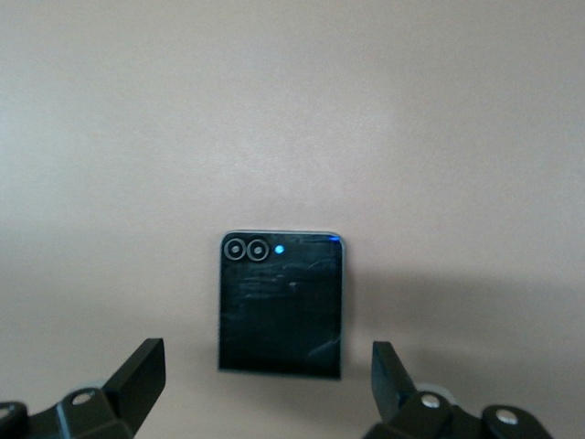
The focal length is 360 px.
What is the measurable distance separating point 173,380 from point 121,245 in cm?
9.3

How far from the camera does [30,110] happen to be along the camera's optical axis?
24.1 cm

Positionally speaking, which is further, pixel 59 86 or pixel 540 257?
pixel 59 86

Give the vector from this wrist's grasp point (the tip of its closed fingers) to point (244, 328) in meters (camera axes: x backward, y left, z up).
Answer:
(-0.041, 0.018, -0.003)

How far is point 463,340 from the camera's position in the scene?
0.201 meters

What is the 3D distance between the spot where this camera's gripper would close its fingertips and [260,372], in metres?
0.050

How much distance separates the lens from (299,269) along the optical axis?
0.201 metres

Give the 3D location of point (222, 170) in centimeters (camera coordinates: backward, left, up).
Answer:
(-22.1, 4.5, 3.2)

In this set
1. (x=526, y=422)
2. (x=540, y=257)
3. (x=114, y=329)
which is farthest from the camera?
(x=114, y=329)

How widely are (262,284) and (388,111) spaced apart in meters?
0.125

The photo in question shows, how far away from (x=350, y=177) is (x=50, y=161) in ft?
0.663

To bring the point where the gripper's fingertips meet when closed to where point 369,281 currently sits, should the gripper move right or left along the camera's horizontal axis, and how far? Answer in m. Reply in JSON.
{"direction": "right", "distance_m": 0.055}

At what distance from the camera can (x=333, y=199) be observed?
0.211 meters

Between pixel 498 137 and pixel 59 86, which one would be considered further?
pixel 59 86

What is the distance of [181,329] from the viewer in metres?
0.225

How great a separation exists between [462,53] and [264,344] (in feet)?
0.663

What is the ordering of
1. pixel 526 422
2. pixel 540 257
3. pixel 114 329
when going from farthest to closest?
1. pixel 114 329
2. pixel 540 257
3. pixel 526 422

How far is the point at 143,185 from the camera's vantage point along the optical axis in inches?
9.01

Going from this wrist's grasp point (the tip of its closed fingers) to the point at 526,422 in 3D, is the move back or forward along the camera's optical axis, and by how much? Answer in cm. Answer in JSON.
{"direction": "back", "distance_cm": 7.1}

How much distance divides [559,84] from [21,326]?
1.213ft

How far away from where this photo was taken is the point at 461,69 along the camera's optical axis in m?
0.201

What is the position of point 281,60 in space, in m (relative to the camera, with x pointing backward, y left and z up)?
(-0.216, 0.008, 0.098)

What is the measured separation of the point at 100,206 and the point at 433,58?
0.228 m

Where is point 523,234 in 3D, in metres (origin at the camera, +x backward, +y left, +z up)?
(-0.196, -0.128, -0.008)

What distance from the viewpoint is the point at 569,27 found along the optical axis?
0.193 meters

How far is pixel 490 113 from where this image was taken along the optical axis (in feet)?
0.653

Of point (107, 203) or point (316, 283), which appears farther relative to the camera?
point (107, 203)
